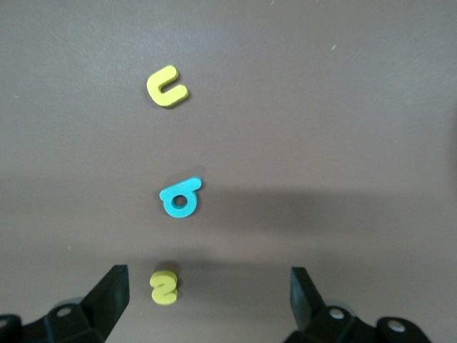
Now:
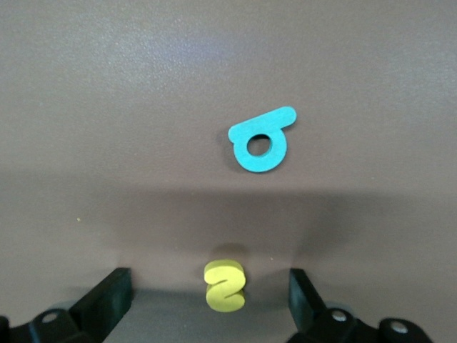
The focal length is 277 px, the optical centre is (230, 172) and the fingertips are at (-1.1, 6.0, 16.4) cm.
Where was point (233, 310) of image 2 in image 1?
[172, 302]
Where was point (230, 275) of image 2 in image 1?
[166, 281]
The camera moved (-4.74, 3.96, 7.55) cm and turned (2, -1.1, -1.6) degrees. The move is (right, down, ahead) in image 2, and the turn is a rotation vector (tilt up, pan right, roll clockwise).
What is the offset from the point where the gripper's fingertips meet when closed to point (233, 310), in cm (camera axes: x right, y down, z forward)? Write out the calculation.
Match in image 1: (172, 302)
Lens distortion: small
Corrected for the turn = (172, 302) rotated by (-2, 1.1, 1.6) degrees = (173, 312)
Parallax in x = 173 - 233 = -60 px
Pixels from centre = 173 - 230 = -57 px
Depth = (focal length · move right - pixels from centre · move ahead) / parallax = (277 · (-4.74) - (-57) · 7.55) / (-60) = (-1312.98 - (-430.35)) / (-60) = -882.63 / (-60) = 14.7 cm
Right of the camera = (x - centre x) · depth / focal length = (233 - 230) · 14.7 / 277 = 0.2 cm
Down from the camera = (y - centre y) · depth / focal length = (310 - 172) · 14.7 / 277 = 7.3 cm
Offset = (right, down, depth) - fingertips = (0.2, 7.3, 14.7) - (-1.1, 6.0, 16.4) = (1.3, 1.3, -1.7) cm
If I closed now, would that point be between the fingertips? maybe
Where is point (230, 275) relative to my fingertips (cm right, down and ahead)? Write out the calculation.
Match in image 1: (166, 281)
Lens distortion: small
Corrected for the turn = (166, 281) rotated by (-2, 1.1, 1.6) degrees = (168, 290)
Parallax in x = 168 - 230 = -62 px
Pixels from centre = 168 - 230 = -62 px
Depth = (focal length · move right - pixels from centre · move ahead) / parallax = (277 · (-4.74) - (-62) · 7.55) / (-62) = (-1312.98 - (-468.1)) / (-62) = -844.88 / (-62) = 13.6 cm
Right of the camera = (x - centre x) · depth / focal length = (230 - 230) · 13.6 / 277 = 0.0 cm
Down from the camera = (y - centre y) · depth / focal length = (275 - 172) · 13.6 / 277 = 5.1 cm
Offset = (right, down, depth) - fingertips = (0.0, 5.1, 13.6) - (-1.1, 6.0, 16.4) = (1.1, -0.9, -2.8) cm
If I closed now, would that point be between the fingertips? maybe
